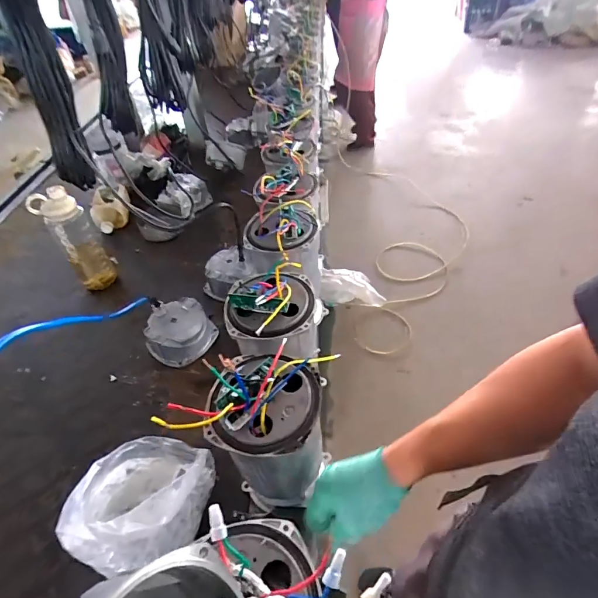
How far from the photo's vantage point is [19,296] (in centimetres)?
99.8

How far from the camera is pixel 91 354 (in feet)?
2.746

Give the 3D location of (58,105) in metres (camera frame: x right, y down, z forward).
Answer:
(-0.387, -0.312, 0.625)

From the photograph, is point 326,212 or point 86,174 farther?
point 326,212

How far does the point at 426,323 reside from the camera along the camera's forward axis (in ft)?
6.734

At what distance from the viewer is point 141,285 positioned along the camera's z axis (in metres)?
1.061

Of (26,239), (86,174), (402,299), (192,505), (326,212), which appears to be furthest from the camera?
(402,299)

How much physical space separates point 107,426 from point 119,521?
29.0 cm

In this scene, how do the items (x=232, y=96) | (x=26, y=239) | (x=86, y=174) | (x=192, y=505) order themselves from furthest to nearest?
(x=232, y=96)
(x=26, y=239)
(x=86, y=174)
(x=192, y=505)

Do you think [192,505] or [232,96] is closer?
[192,505]

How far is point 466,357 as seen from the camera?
7.098 ft

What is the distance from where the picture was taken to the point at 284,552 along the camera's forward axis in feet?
1.152

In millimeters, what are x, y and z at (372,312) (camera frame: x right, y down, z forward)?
(380, 68, 2011)

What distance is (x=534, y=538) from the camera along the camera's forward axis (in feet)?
0.824

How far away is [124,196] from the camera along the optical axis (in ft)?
3.969

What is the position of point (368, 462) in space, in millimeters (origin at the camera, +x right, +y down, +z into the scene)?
(80, 189, 450)

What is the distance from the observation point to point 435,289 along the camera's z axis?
2.060 m

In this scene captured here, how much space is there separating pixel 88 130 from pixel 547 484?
148.9 centimetres

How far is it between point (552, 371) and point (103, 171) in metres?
1.336

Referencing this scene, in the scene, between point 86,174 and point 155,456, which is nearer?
point 155,456

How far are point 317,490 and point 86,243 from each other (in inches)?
33.24

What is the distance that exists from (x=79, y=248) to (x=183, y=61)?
70.4 cm

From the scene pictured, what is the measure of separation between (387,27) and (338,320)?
1.827 meters
